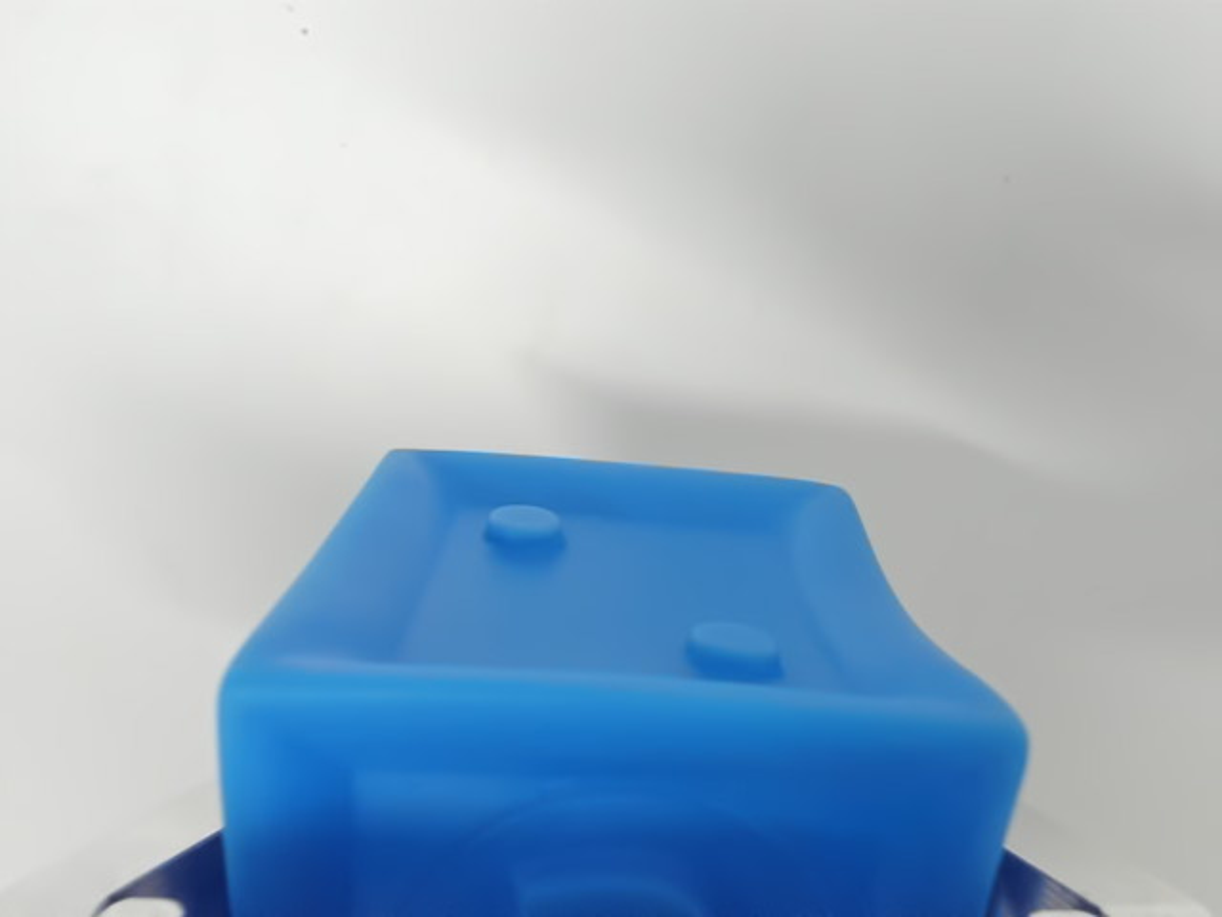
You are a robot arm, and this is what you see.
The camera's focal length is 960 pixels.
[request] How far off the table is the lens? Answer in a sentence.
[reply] The camera is 156 millimeters above the table.
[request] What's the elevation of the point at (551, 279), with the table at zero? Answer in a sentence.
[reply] Relative to the table, the height of the point at (551, 279) is 0 millimeters.
